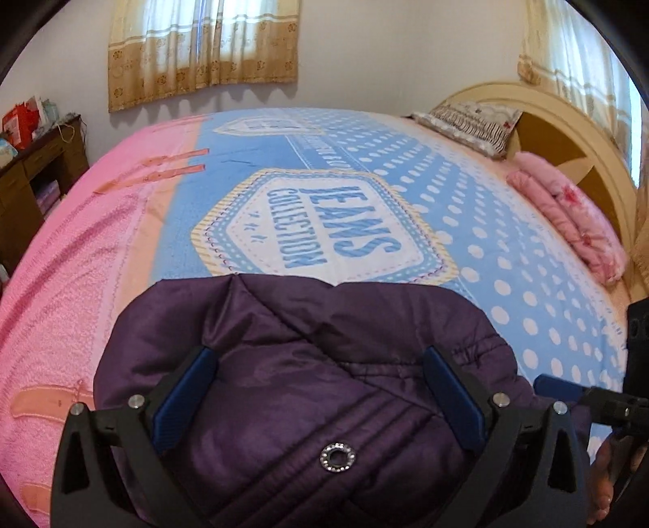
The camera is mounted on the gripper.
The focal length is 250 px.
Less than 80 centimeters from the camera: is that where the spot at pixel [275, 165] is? Yes
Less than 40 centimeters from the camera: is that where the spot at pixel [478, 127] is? No
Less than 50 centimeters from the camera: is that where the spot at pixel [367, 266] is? Yes
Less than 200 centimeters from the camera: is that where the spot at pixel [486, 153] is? Yes
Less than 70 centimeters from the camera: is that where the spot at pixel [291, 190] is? Yes
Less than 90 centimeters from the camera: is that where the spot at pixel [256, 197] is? Yes
